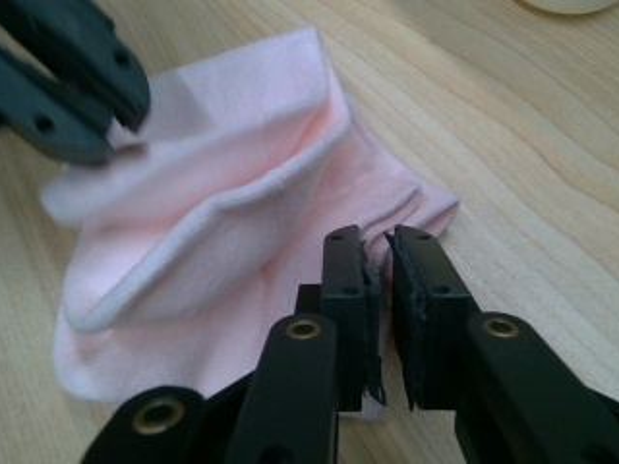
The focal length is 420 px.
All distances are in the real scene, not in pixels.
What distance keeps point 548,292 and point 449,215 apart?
3.4 centimetres

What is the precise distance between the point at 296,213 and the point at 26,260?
8.7 centimetres

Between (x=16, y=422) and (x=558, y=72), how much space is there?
0.19 metres

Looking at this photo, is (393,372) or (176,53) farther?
(176,53)

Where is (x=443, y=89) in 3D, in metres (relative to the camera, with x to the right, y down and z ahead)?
(0.046, -0.049, 0.141)

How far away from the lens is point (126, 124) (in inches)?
3.61

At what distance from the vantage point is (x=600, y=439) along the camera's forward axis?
0.141 feet

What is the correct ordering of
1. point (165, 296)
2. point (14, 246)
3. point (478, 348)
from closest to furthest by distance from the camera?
point (478, 348) < point (165, 296) < point (14, 246)

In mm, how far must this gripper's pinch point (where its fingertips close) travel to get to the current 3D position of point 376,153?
33

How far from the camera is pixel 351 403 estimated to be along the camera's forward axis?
0.07 m

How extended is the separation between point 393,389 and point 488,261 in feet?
0.15

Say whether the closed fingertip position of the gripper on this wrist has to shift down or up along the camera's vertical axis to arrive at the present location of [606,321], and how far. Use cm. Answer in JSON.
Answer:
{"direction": "down", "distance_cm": 1.7}

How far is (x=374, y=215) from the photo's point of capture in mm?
100

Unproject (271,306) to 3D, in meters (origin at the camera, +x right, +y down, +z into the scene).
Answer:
(-0.008, 0.017, 0.095)

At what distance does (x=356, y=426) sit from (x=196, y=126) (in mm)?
82

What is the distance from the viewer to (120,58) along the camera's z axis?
0.273 ft

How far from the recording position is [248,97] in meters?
0.10

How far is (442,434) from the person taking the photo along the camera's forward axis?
9.8 centimetres

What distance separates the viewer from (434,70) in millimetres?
145

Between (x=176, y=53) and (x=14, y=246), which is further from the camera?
(x=176, y=53)

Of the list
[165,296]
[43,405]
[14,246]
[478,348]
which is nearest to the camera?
[478,348]

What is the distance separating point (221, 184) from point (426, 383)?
0.06m

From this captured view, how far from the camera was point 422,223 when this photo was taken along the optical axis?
0.333 ft

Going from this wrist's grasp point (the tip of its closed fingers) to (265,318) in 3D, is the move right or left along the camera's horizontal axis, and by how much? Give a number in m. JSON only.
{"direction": "left", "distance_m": 0.027}

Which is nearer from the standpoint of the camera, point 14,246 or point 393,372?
point 393,372

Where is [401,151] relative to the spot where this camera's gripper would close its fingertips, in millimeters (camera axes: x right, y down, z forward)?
(12, -32, 21)

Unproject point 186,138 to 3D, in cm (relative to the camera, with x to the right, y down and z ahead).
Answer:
(-2.8, -2.2, 10.0)
